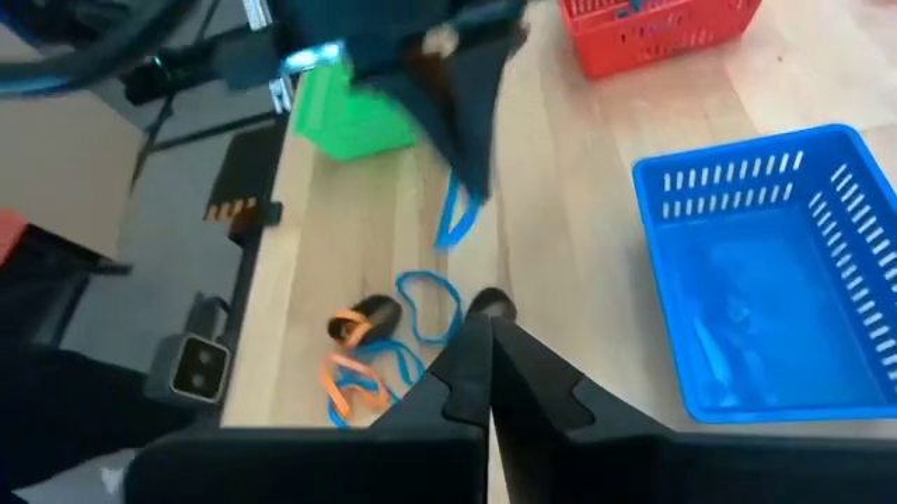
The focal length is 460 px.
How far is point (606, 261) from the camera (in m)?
0.311
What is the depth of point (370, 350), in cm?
32.9
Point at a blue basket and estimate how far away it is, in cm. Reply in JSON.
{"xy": [771, 223], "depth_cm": 28.5}
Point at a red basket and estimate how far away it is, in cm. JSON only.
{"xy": [624, 39], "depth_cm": 35.6}
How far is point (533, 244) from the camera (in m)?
0.335
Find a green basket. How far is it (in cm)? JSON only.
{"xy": [353, 123], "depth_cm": 39.3}
